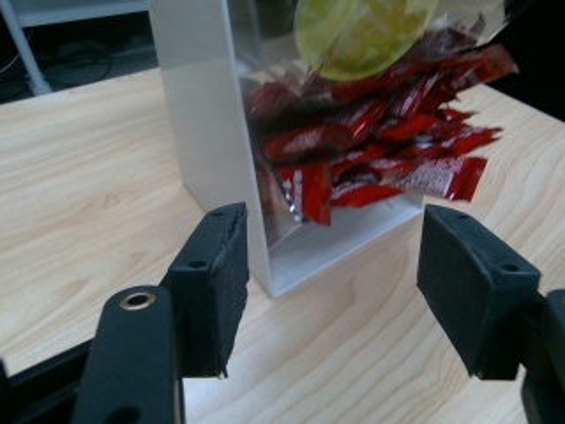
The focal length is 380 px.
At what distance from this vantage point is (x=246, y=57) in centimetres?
15.7

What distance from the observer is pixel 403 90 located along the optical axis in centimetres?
16.6

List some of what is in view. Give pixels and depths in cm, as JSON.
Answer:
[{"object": "red packets", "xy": [373, 151], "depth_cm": 17.5}, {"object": "white box wall", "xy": [205, 106], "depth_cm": 19.7}, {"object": "yellow lid", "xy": [364, 30], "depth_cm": 13.1}]

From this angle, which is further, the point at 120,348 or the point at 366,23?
the point at 366,23

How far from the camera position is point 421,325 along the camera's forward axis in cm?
22.1

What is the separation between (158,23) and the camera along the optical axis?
0.679 feet

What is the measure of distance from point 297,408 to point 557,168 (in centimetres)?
31.1

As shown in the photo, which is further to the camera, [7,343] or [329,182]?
[7,343]

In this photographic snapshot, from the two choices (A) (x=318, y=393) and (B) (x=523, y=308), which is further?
(A) (x=318, y=393)

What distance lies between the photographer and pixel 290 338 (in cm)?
21.3

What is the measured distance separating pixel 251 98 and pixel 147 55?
1.886 metres

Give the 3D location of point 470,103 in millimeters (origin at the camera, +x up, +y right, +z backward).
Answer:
(118, 204, -407)

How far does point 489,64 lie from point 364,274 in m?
0.138

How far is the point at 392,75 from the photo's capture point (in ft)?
0.517

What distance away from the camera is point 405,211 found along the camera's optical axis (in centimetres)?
28.3

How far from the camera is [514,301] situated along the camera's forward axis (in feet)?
0.225

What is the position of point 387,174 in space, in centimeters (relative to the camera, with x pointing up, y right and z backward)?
(1.7, 4.6, -16.6)
